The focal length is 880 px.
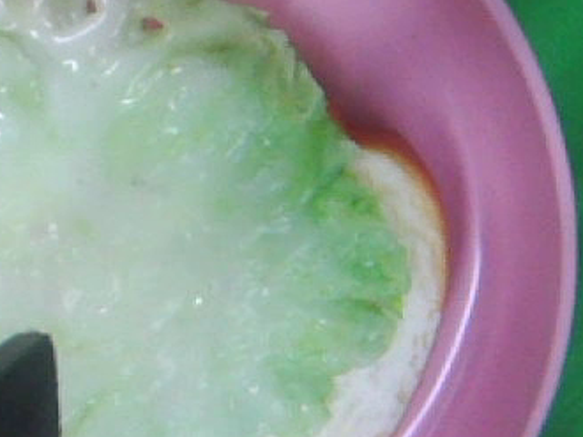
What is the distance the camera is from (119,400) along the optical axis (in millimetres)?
184

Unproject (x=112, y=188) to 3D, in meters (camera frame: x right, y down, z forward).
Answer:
(-0.034, -0.006, 0.169)

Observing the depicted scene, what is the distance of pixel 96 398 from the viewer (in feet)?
0.602

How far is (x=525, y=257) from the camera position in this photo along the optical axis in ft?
0.625

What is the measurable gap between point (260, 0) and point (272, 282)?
2.26 inches

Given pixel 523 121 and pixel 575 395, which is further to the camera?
pixel 575 395

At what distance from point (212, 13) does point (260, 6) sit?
2.0cm

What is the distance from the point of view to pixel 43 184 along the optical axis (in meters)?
0.167

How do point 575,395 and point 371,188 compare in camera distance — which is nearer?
point 371,188

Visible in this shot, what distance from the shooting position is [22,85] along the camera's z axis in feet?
0.530

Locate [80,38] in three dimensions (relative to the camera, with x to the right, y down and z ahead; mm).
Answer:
(-38, -32, 160)

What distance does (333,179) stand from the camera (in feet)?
0.576

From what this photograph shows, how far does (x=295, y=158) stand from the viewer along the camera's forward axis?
0.172 m

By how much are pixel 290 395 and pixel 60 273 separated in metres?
0.054

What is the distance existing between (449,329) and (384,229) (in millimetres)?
38

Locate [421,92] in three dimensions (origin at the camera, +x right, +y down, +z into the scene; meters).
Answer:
(0.028, -0.027, 0.186)

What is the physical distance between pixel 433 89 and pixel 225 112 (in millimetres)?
47

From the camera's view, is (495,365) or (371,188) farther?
(495,365)

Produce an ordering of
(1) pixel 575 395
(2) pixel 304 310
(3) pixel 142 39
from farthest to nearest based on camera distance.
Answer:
(1) pixel 575 395
(2) pixel 304 310
(3) pixel 142 39

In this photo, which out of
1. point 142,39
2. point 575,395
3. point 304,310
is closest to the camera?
point 142,39

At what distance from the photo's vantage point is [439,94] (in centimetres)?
18.5

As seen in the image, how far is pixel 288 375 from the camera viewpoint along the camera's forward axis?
18.8 cm
